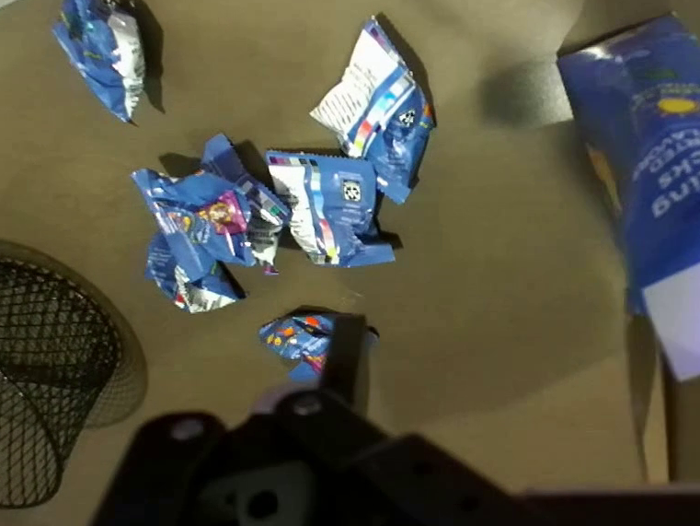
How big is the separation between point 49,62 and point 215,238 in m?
0.148

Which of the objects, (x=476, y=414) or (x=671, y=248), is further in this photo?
(x=476, y=414)

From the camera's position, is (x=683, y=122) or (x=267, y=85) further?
(x=267, y=85)

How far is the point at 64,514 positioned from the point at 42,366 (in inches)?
8.15

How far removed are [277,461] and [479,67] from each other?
0.284m

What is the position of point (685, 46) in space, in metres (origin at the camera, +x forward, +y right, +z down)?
(0.257, 0.133, -0.086)

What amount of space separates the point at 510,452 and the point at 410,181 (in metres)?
0.234

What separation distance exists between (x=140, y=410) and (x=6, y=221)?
0.179m

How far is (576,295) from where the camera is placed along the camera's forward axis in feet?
1.327

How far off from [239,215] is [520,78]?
0.552ft

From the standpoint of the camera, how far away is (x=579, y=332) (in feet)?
1.370

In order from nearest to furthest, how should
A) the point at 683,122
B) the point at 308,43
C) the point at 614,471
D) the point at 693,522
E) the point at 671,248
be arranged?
the point at 693,522, the point at 671,248, the point at 683,122, the point at 308,43, the point at 614,471

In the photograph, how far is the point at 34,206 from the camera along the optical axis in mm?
484

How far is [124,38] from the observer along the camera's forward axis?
0.362 meters

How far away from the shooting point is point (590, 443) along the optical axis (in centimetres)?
46.4

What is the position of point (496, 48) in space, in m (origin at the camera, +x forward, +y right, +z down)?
(0.342, 0.075, -0.110)

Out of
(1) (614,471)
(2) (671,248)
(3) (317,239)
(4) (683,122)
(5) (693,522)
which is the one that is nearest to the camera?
(5) (693,522)

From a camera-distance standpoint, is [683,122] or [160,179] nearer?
[683,122]

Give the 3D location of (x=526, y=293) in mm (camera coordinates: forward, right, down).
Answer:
(414, 111, 19)

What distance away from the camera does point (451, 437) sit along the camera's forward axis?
496 millimetres

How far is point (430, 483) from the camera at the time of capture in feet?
0.288

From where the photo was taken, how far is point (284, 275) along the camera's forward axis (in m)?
0.457

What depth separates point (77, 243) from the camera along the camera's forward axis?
19.39 inches
